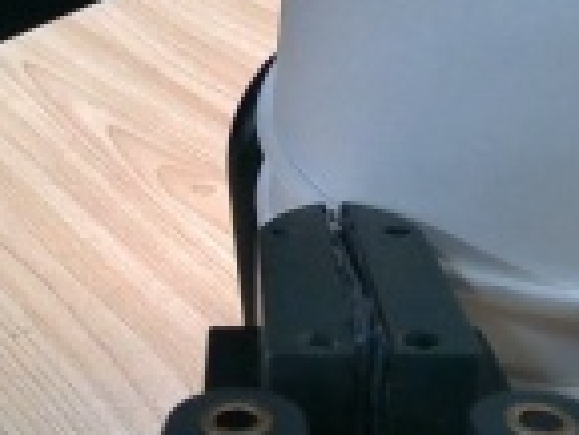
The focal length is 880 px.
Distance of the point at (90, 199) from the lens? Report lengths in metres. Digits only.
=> 0.328
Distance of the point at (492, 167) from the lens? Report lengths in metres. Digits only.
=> 0.080
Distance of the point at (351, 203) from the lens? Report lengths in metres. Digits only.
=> 0.093
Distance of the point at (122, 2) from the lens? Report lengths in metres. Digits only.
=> 0.448
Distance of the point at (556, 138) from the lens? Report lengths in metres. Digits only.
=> 0.076
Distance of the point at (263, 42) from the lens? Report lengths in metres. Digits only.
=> 0.411
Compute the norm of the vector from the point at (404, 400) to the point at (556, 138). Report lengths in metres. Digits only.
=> 0.026
